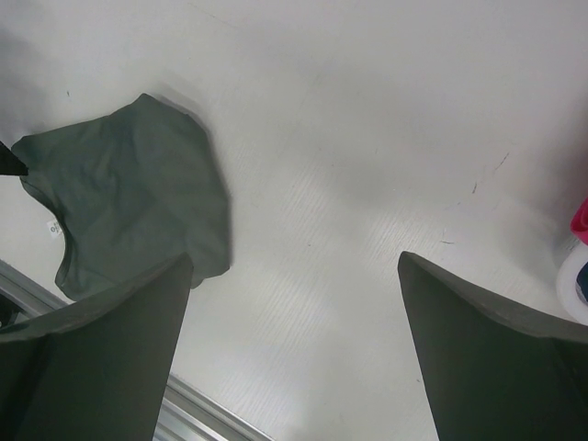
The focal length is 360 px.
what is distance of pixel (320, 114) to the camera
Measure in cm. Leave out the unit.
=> 42.4
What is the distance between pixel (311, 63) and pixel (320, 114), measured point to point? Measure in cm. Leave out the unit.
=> 5.9
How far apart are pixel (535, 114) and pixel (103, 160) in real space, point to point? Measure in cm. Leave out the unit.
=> 52.1
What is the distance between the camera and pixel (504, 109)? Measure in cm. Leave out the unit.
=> 38.8
